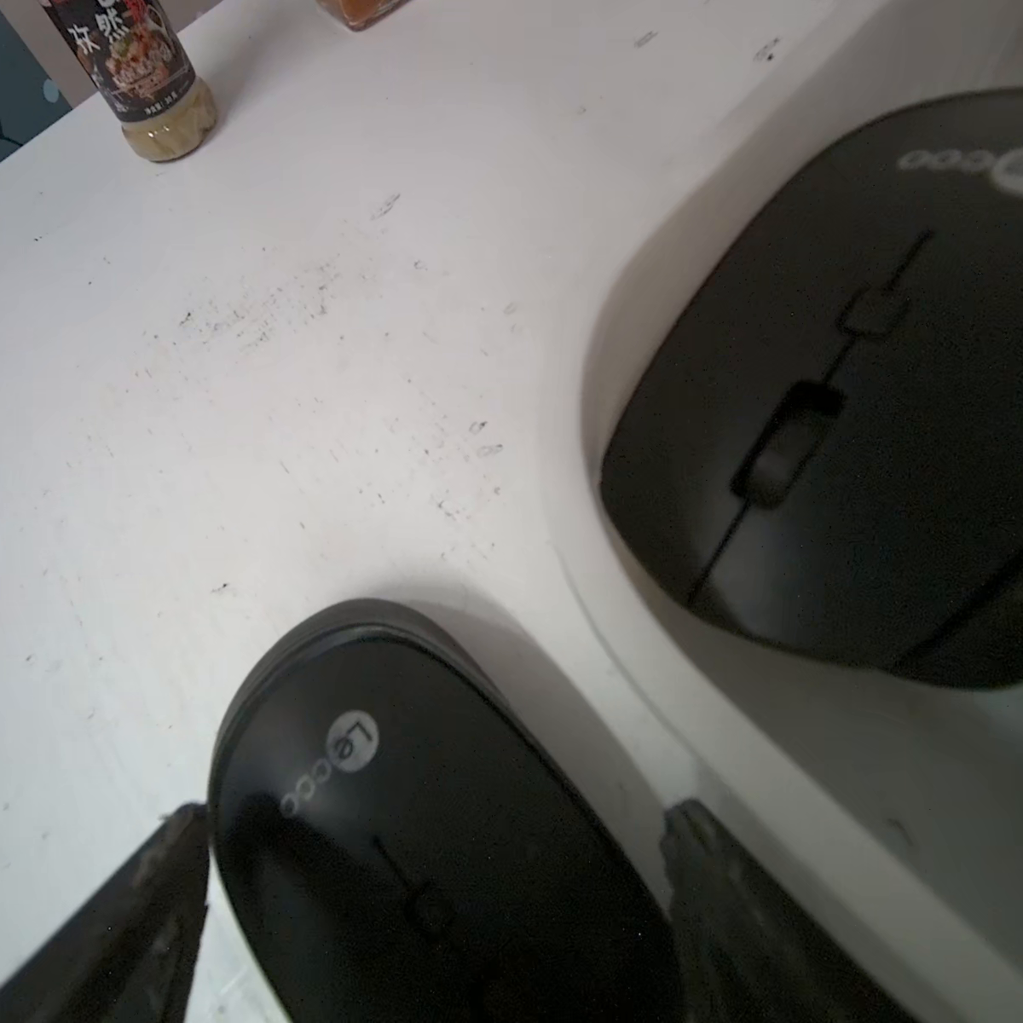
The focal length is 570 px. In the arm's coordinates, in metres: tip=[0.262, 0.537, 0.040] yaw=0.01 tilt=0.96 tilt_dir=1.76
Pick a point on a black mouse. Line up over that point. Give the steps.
Black mouse: pixel (421, 842)
Where the gripper would land: (440, 831)
Offset right in the image: about -0.002 m
Offset up in the image: about -0.002 m
Image right, in the arm's axes = (cos(yaw), sin(yaw)) = (cos(0.01), sin(0.01)) = (1.000, 0.010)
Image up, in the arm's axes = (-sin(yaw), cos(yaw)) = (-0.010, 1.000)
Move = offset right * image right + offset up * image up = -0.002 * (1.000, 0.010) + (-0.002) * (-0.010, 1.000) = (-0.002, -0.002) m
Target = tip + move = (0.262, 0.537) + (-0.002, -0.002) = (0.260, 0.535) m
Length of the move = sqrt((-0.002)^2 + (-0.002)^2) = 0.003 m
Lined up to begin with (within 0.02 m)? 0.003 < 0.02, so yes
